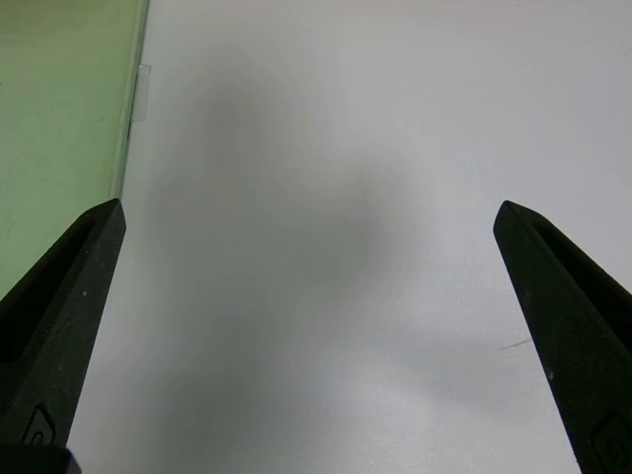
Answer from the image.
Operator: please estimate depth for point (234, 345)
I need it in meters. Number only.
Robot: 0.230
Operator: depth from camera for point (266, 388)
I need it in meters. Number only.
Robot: 0.227
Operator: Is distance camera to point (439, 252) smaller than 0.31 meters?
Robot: Yes.
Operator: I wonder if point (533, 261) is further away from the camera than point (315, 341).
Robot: No.
